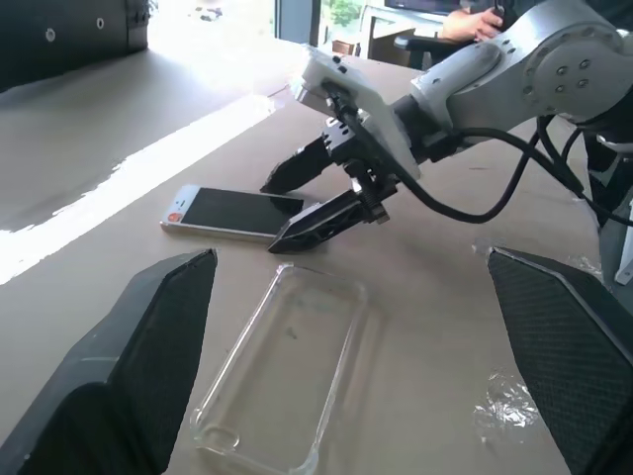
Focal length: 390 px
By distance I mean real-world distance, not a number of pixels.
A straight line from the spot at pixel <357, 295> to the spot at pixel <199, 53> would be fifty-three centimetres long.
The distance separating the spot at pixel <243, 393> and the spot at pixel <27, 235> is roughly nineteen centimetres.
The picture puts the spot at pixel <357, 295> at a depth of twenty-five centimetres.
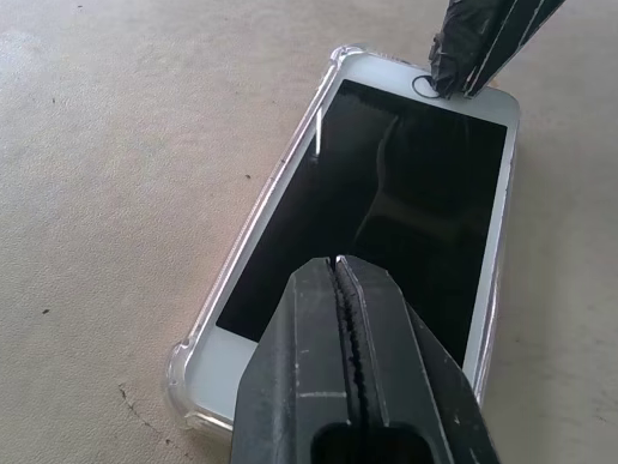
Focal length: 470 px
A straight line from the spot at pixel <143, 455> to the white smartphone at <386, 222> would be eight centimetres long.
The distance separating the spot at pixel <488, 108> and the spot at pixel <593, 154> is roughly four centimetres.
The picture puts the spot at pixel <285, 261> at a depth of eleven centimetres.
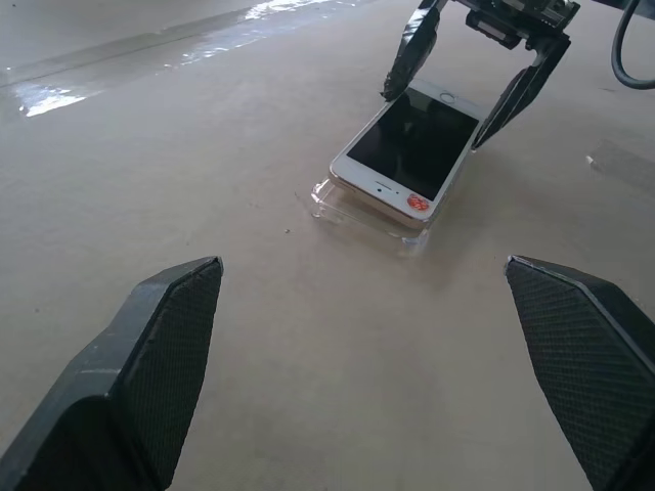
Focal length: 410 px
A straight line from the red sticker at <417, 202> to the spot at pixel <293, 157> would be seven centimetres long.
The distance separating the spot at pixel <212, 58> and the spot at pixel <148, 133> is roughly ten centimetres.
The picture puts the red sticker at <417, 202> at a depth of twenty centimetres.
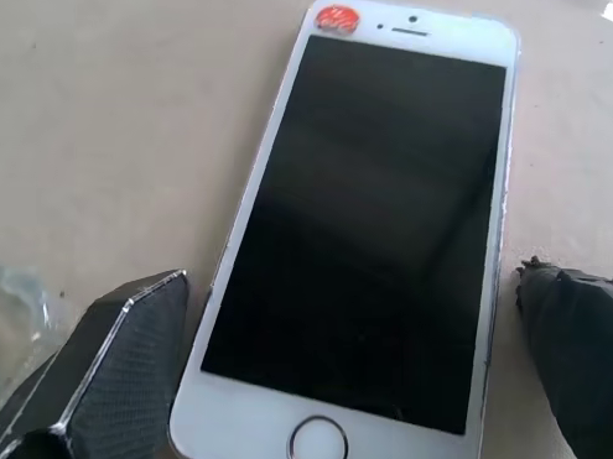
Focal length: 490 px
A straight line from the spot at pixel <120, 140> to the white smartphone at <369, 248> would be seven centimetres long.
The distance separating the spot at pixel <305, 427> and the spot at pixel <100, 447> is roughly three centimetres.
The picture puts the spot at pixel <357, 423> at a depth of eight centimetres.
